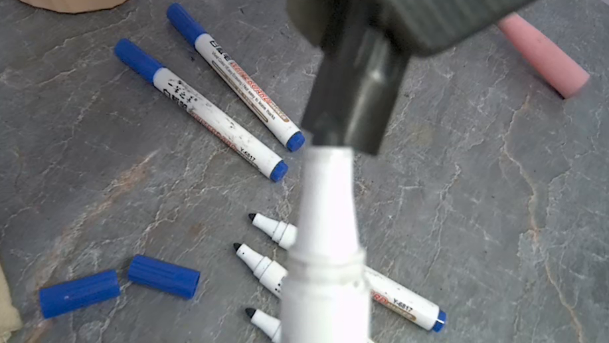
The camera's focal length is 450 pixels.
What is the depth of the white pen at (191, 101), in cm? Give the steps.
True size ≈ 13.9 cm
Endpoints: (117, 42), (284, 175)
Size in pixels = sqrt((284 - 117)^2 + (175 - 42)^2) = 213 px
Distance = focal length * true size / size in pixels = 450 * 13.9 / 213 = 29.4 cm
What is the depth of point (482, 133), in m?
0.35
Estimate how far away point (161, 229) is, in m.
0.25
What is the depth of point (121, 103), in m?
0.29
